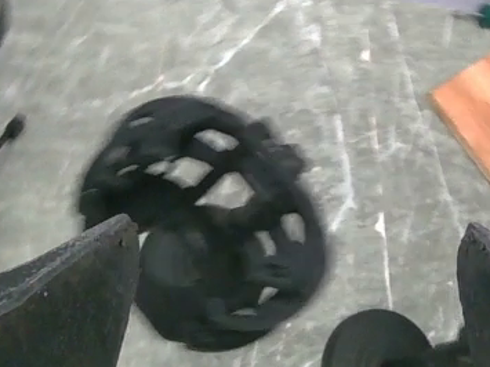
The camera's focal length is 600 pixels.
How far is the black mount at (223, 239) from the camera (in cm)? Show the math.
Actual size ≈ 10.1 cm
Endpoints: (139, 108), (278, 323)
Size in the image = √((278 − 139)² + (323 − 108)²) = 256 px
Distance = focal length × actual size / size in the image = 600 × 10.1 / 256 = 23.7 cm
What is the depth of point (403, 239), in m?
0.596
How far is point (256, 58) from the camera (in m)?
0.617
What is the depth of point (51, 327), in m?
0.098
